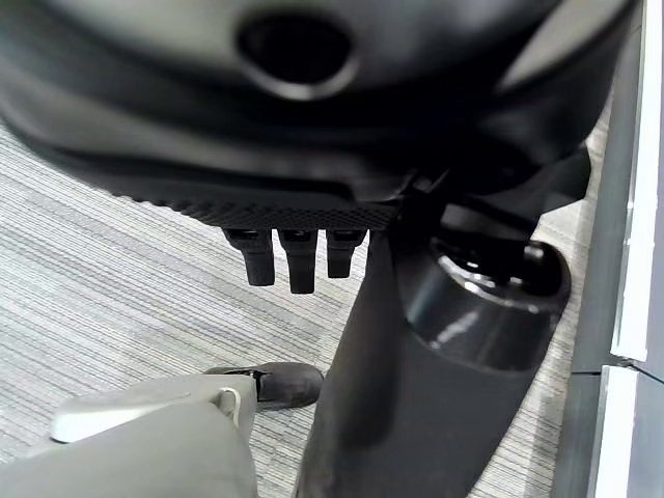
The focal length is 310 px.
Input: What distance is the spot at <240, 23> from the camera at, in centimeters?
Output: 3.8 cm
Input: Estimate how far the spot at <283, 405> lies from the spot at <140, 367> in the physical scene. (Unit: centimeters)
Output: 21.8 cm
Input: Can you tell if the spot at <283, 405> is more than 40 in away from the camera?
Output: no
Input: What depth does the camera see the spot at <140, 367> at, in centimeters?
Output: 46.3 cm
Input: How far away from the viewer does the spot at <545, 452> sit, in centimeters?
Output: 55.5 cm
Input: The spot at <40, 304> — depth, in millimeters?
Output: 453 mm
